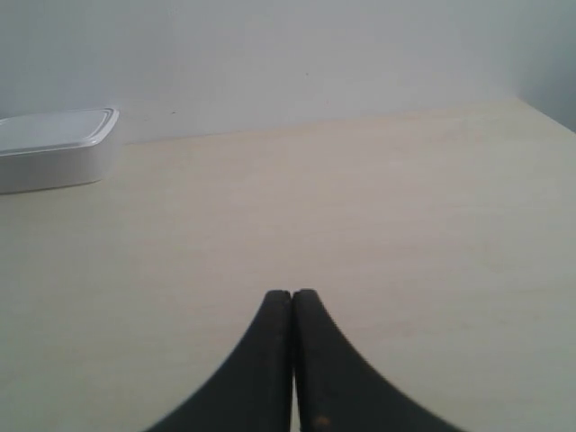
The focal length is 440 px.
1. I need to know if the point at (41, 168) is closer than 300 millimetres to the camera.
No.
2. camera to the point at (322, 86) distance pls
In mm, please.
Around 703 millimetres.
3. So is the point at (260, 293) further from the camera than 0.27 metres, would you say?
Yes.
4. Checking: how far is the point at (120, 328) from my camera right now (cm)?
Around 38.0 centimetres.
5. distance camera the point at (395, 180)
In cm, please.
Around 54.7 centimetres.
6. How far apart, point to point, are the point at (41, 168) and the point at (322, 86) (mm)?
Around 419 millimetres.
